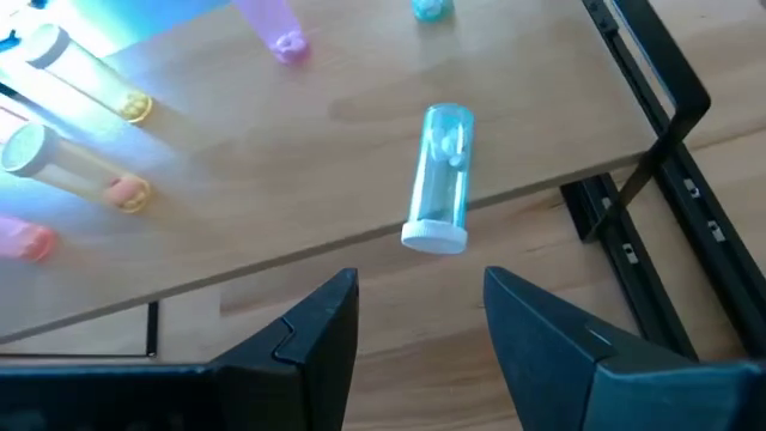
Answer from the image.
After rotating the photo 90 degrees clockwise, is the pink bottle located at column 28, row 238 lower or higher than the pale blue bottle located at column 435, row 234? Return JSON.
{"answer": "higher"}
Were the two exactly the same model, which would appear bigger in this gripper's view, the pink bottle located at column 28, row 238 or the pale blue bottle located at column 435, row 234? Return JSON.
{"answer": "the pale blue bottle"}
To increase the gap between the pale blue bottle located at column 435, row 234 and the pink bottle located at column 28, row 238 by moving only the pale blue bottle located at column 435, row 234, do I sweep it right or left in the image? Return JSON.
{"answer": "right"}
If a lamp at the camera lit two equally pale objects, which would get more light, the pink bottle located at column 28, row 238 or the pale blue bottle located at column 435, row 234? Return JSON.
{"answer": "the pale blue bottle"}
